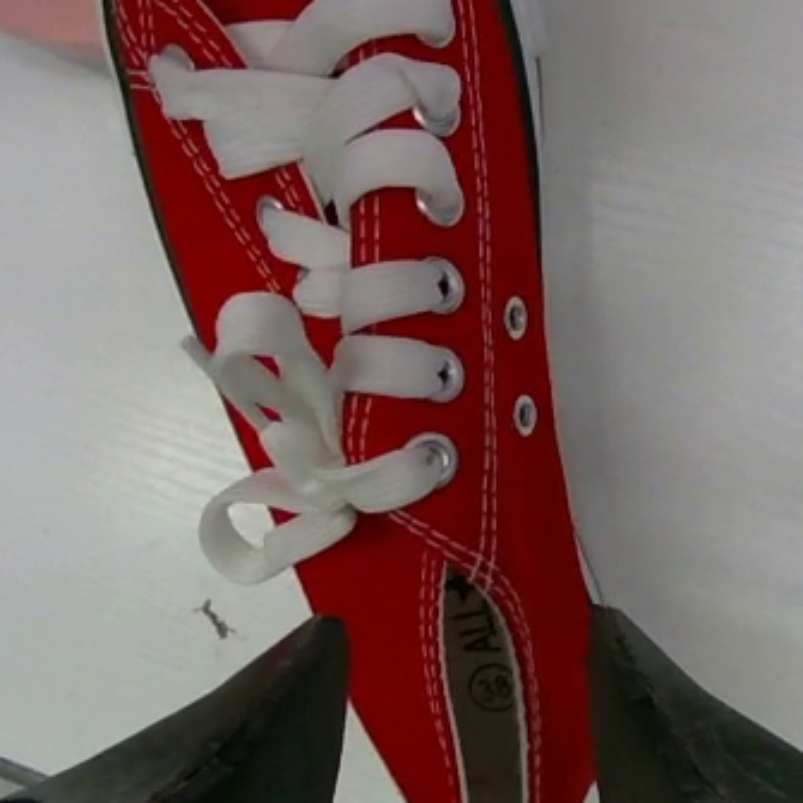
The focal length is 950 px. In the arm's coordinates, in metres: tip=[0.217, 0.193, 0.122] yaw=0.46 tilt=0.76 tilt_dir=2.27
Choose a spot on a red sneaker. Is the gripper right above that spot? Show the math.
Red sneaker: at (327, 82)
Where the gripper would land: (502, 594)
Error right in the image ≈ -0.029 m
Error up in the image ≈ 0.091 m
Image right, in the arm's axes = (cos(yaw), sin(yaw)) = (cos(0.46), sin(0.46)) = (0.896, 0.444)
Image up, in the arm's axes = (-sin(yaw), cos(yaw)) = (-0.444, 0.896)
Move = error right · image right + error up · image up = -0.029 · (0.896, 0.444) + 0.091 · (-0.444, 0.896) = (-0.066, 0.069) m
Goal = tip + move = (0.217, 0.193) + (-0.066, 0.069) = (0.151, 0.262) m
Length of the move = √((-0.066)² + 0.069²) = 0.095 m
Lined up (within 0.02 m)? 0.095 ≥ 0.02, so no
